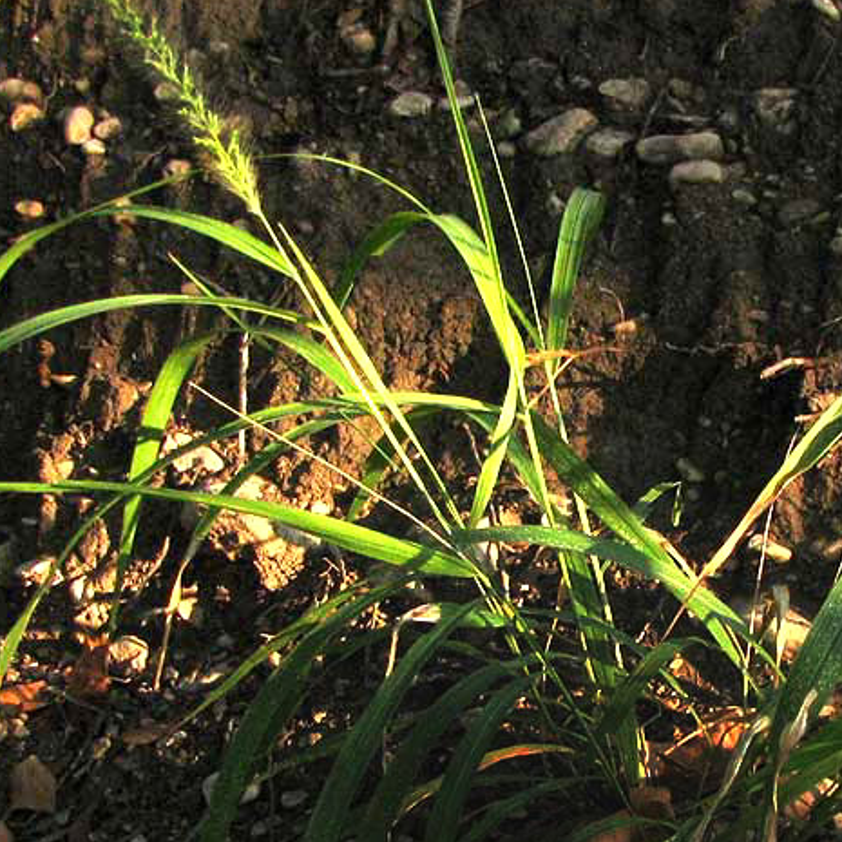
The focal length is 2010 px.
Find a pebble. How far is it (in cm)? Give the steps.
Pixel: (679, 147)
Edges: (636, 151), (721, 143)
Size in the image = √((721 - 636)² + (151 - 143)²) = 85 px
Physical size ≈ 3.6 cm
Depth = focal length × physical size / size in the image = 2010 × 3.6 / 85 = 85.1 cm
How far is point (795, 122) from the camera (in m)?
0.842
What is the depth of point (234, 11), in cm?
89.7
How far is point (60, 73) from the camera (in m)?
0.889
